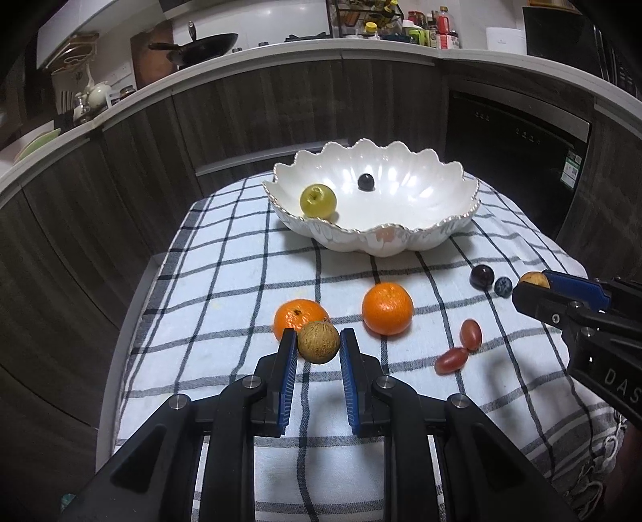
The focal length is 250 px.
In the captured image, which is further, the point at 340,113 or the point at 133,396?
the point at 340,113

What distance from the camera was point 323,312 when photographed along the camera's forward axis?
0.20 meters

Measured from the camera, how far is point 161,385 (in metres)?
0.18

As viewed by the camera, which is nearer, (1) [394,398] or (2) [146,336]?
(1) [394,398]

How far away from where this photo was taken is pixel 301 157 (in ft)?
1.22

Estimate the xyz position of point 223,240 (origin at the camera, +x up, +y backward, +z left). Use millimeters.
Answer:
(47, -331, 134)

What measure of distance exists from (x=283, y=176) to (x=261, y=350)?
0.817 feet

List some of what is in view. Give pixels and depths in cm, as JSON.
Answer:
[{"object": "brown fruit", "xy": [318, 342], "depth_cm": 11.3}, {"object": "checked cloth", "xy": [225, 289], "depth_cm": 26.3}]

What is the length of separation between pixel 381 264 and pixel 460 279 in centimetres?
9.2

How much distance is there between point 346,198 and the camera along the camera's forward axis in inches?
14.44

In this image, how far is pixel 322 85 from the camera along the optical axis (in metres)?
0.65

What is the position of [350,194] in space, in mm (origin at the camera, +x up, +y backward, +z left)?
(124, -374, -51)

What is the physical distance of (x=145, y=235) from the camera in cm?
93.5

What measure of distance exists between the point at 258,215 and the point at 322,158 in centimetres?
14.9

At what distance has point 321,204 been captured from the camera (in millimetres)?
301

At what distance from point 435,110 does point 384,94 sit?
22.7 cm

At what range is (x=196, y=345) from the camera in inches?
8.39

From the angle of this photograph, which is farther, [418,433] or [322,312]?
[322,312]
